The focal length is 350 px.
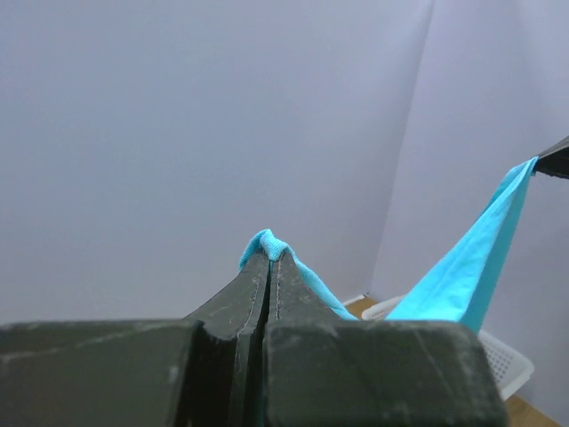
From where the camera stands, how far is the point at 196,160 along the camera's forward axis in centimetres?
66.8

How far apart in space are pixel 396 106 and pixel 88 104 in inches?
29.75

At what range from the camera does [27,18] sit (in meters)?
0.45

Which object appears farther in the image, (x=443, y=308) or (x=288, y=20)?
(x=288, y=20)

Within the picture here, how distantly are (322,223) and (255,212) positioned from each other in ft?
0.76

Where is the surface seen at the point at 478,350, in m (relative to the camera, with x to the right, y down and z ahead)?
(0.018, 0.012, 0.032)

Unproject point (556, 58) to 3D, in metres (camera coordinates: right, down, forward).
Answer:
(0.572, -0.340, 0.732)

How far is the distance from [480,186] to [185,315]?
797 mm

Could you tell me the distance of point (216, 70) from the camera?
62.6cm

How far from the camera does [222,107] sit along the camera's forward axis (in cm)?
65.9

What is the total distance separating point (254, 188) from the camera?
2.536 ft

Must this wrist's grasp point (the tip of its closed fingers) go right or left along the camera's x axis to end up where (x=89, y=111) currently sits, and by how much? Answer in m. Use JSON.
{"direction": "left", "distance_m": 0.298}

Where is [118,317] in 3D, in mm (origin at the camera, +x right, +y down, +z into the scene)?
(-334, 196, 685)

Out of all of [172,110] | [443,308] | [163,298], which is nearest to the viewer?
[443,308]

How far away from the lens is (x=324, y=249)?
99.6 centimetres

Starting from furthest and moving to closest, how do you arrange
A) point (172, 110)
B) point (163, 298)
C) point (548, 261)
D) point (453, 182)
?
point (453, 182) → point (548, 261) → point (163, 298) → point (172, 110)

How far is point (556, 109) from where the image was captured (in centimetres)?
74.7

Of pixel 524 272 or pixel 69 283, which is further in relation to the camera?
pixel 524 272

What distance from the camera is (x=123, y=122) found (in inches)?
22.23

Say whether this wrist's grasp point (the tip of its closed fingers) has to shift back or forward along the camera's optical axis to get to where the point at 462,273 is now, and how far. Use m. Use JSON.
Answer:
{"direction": "forward", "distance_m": 0.131}

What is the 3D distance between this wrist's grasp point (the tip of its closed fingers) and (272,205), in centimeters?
67.7

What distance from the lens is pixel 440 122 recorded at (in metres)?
0.94

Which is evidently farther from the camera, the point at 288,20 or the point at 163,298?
the point at 163,298

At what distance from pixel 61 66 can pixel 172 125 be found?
0.588 feet

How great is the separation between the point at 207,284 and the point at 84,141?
1.286ft

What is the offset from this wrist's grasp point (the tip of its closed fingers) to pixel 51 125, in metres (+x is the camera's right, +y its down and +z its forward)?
(-0.342, -0.153, 0.358)

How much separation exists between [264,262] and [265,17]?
2.137 ft
